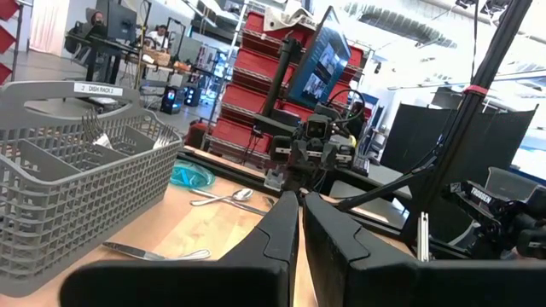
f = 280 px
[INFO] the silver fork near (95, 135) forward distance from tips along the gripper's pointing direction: 30.7 cm
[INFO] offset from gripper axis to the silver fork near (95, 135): left by 28.5 cm / down by 5.7 cm
